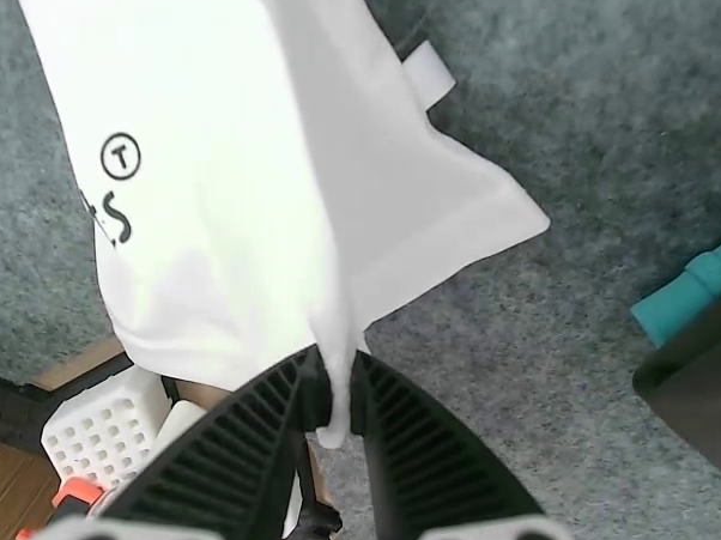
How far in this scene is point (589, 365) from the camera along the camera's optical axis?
7.42 inches

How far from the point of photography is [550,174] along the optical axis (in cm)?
15.5

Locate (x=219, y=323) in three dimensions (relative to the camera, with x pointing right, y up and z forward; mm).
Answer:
(-42, -16, 163)

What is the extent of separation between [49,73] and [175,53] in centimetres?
4.4

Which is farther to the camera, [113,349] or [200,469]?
[113,349]

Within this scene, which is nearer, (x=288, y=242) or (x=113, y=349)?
(x=288, y=242)

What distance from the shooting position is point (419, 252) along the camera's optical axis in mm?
153

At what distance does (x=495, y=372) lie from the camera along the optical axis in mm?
195

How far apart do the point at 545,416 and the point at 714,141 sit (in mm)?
111

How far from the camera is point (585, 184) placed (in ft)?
0.51

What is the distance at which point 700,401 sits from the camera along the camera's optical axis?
5.21 inches

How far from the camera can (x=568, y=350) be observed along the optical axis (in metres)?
0.19

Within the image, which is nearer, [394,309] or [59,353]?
[394,309]

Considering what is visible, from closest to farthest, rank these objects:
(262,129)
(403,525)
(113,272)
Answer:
(403,525), (262,129), (113,272)

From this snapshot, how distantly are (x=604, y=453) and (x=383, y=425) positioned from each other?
0.15m

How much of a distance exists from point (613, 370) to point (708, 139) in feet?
0.27

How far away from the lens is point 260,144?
13.3cm

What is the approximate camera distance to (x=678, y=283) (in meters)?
0.16

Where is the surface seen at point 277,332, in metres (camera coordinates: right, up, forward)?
(-0.024, -0.018, 0.155)

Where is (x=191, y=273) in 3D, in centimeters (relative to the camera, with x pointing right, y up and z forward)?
(-4.8, -0.1, 15.5)

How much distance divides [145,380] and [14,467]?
111 mm

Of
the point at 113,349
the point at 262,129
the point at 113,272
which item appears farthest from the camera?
the point at 113,349

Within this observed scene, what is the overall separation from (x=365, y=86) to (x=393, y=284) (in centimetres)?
5.7
